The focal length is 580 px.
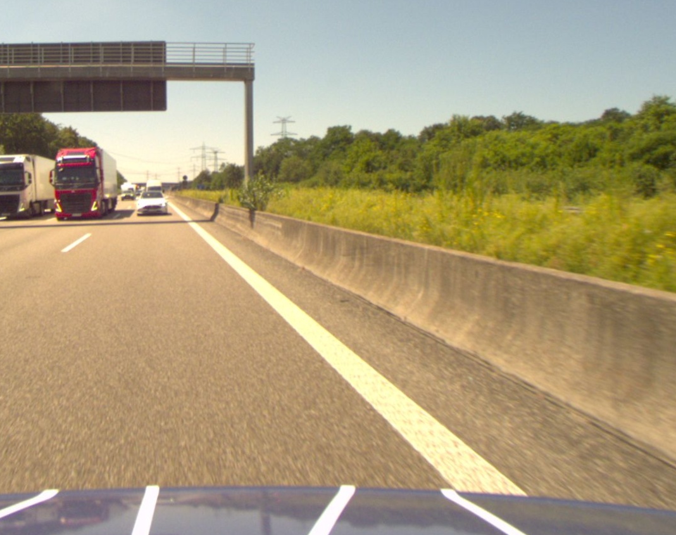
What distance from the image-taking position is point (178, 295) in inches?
340

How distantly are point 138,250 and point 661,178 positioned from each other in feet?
242

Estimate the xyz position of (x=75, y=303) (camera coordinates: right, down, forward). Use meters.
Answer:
(-3.82, 0.59, 7.86)

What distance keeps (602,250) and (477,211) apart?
9.82 feet

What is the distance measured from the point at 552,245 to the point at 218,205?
2174 centimetres

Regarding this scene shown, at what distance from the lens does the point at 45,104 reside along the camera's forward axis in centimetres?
2532

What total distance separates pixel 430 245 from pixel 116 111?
77.0ft

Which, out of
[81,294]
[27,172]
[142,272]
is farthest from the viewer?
[27,172]

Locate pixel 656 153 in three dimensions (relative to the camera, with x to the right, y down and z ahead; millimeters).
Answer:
(35066, -14075, 82064)

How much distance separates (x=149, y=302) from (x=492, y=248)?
449cm

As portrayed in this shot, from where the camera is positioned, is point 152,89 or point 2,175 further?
point 2,175

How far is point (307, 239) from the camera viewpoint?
11.3 meters

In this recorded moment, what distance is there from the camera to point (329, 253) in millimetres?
9917

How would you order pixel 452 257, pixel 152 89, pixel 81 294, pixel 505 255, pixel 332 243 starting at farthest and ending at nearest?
pixel 152 89, pixel 332 243, pixel 81 294, pixel 452 257, pixel 505 255

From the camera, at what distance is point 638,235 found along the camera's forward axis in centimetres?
565

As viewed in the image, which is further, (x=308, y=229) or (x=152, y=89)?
(x=152, y=89)

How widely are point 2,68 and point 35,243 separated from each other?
12815mm

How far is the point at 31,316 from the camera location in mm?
6865

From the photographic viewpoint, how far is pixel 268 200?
55.5 feet

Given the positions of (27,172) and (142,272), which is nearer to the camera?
(142,272)

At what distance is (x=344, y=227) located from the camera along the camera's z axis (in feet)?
35.9

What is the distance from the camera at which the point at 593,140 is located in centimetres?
8643

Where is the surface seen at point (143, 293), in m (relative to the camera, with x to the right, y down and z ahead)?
(-3.05, 0.45, 8.75)
